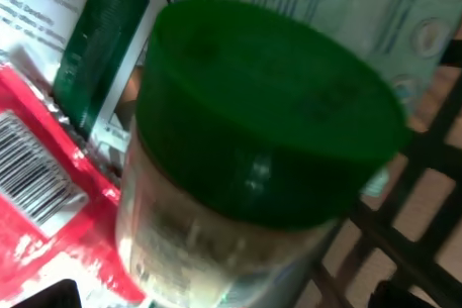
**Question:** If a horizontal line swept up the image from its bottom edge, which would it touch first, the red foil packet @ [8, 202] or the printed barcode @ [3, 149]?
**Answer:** the red foil packet

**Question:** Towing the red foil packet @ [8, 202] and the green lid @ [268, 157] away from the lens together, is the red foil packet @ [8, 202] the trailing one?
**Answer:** no

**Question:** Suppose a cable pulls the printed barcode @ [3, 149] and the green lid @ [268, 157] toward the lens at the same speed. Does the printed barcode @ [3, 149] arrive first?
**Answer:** no

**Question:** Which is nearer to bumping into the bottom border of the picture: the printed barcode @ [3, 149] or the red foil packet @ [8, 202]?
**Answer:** the red foil packet

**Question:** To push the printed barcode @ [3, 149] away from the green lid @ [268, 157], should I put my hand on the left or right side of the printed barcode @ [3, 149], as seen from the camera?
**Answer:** right

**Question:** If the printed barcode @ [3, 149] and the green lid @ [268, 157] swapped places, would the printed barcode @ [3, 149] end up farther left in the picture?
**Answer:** no

